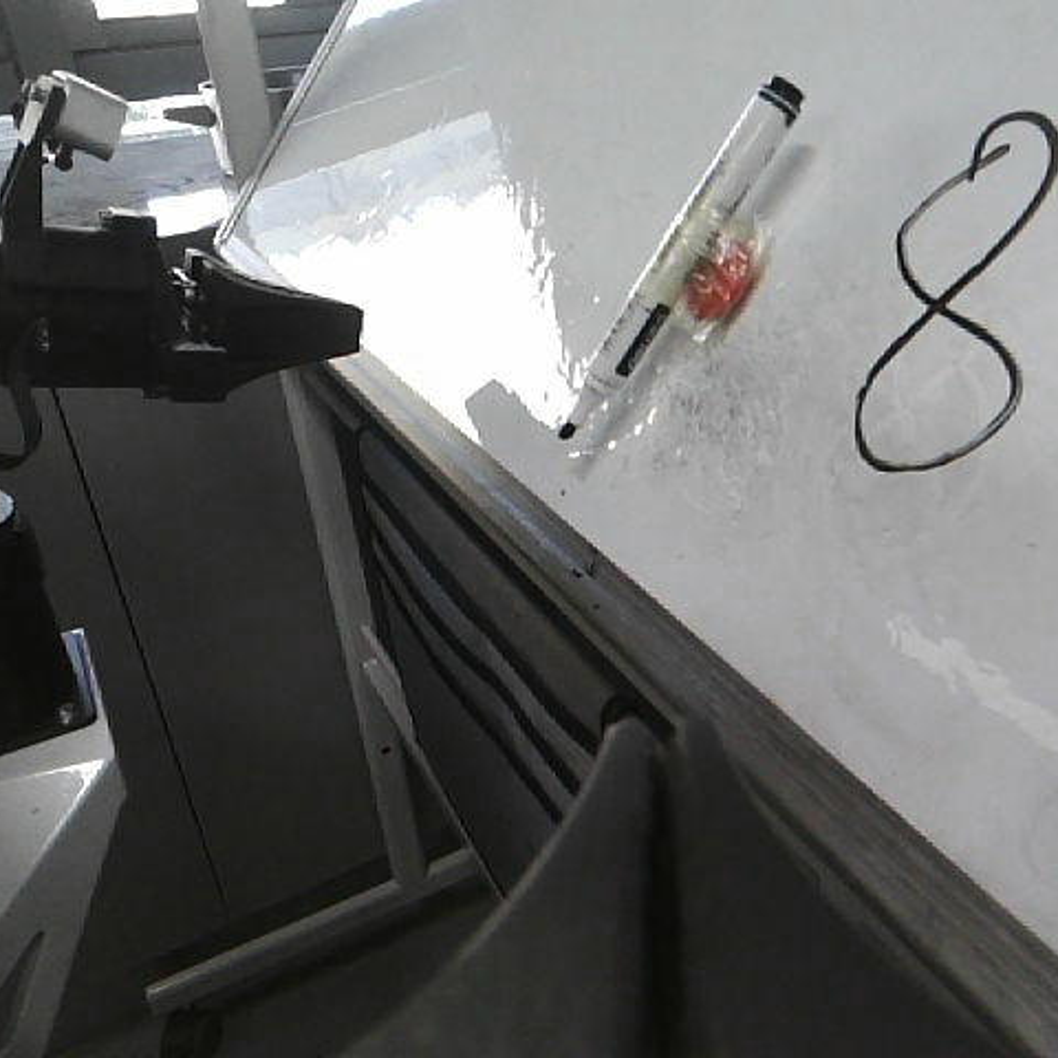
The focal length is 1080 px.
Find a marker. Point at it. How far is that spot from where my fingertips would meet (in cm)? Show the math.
Where the fingertips would meet: at (667, 799), depth ≈ 11.7 cm
Marker: at (763, 126), depth ≈ 34.9 cm
Forward = object depth − fingertip depth = 34.9 − 11.7 = 23.2 cm
Right of the fingertips ≈ 3.2 cm
Down from the fingertips ≈ -15.4 cm
Distance = √(forward² + right² + down²) = √(23.2² + 3.2² + (-15.4)²) = 28.0 cm
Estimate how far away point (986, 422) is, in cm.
27.4
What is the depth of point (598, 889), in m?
0.079
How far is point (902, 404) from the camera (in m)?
0.296
